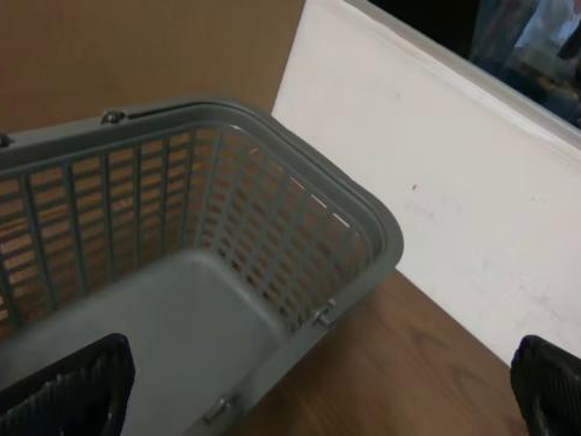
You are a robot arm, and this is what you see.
Question: How far into the scene is the surface at (134, 292), counting from the camera? [cm] A rough figure will do.
Answer: 54 cm, roughly.

Question: Find the real distance, not the image one, between the surface at (11, 75) and the surface at (208, 296). [cm] A rough figure will do.
Answer: roughly 34 cm

Question: Depth check: which is nearer the camera, the surface at (11, 75) or the surface at (208, 296)?
Answer: Going with the surface at (11, 75).

Question: Depth-wise, which is further back, the surface at (510, 294) or the surface at (120, 362)?
Answer: the surface at (510, 294)

Question: From where the camera sits, does the surface at (235, 403) lie nearer than the surface at (424, 107)?
Answer: yes

